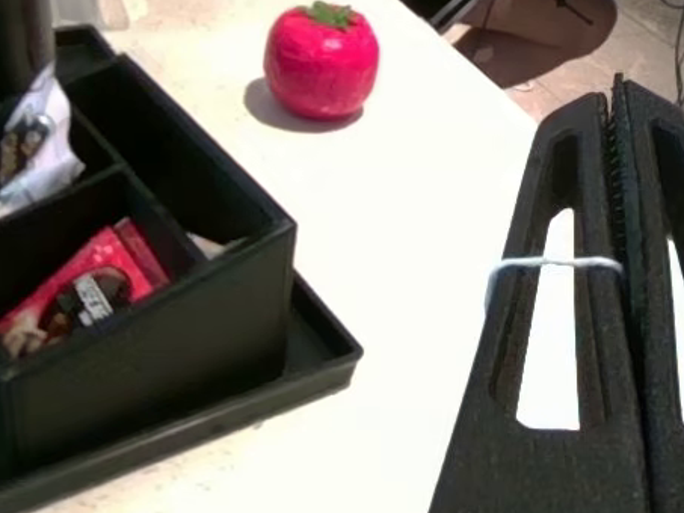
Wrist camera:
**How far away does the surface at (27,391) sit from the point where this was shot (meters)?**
0.389 meters

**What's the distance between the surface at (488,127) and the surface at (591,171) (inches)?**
22.8 inches

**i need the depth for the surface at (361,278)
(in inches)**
21.2 inches

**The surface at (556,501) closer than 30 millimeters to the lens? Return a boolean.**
false

